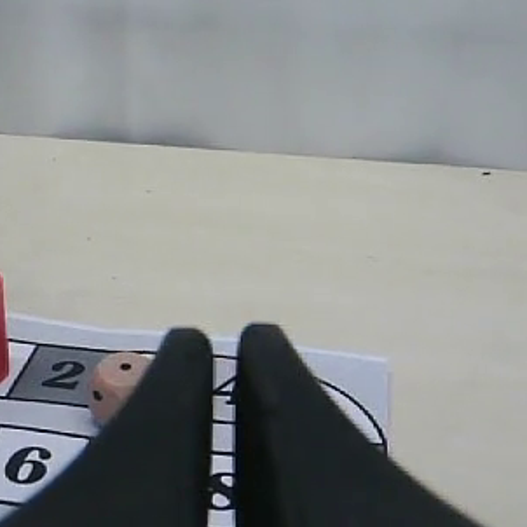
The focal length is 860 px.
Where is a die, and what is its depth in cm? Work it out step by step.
Pixel: (119, 372)
Edge pixels: (92, 413), (131, 353)
Size in pixels = sqrt((131 - 92)^2 + (413 - 353)^2) = 72 px
Real size: about 3.4 cm
Distance = focal length * real size / size in pixels = 860 * 3.4 / 72 = 40.6 cm
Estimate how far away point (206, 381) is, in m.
0.098
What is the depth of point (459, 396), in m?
0.452
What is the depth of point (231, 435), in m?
0.419
